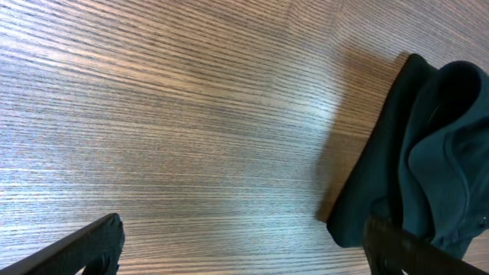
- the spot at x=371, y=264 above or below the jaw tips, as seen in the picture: below
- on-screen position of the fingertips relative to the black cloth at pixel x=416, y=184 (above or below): below
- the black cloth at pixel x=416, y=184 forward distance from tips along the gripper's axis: 0.133 metres
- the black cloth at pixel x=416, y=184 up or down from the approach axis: down
